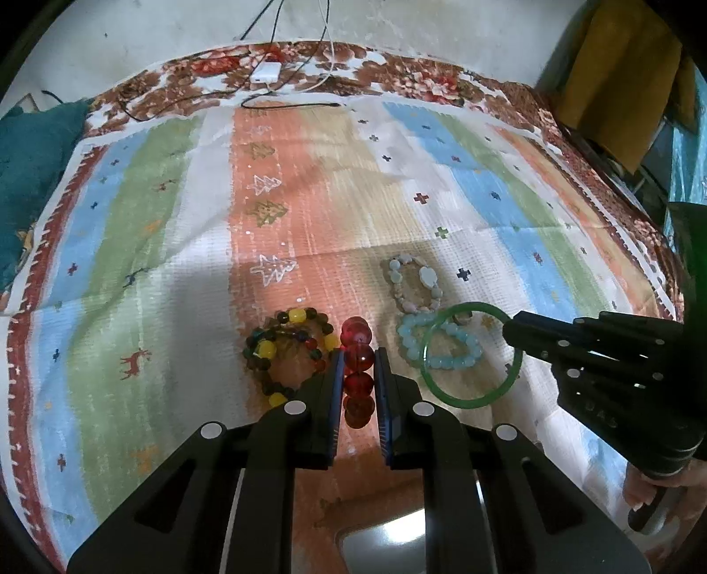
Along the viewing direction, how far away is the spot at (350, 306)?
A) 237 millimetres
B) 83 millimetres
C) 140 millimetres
A)
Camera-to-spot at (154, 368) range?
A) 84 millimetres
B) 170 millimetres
B)
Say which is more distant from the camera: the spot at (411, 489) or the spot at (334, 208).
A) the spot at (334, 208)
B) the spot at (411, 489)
A)
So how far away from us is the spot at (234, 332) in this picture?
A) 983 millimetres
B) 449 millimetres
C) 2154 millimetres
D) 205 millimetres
D)
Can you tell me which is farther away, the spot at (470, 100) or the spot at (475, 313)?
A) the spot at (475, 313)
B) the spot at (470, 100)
B)
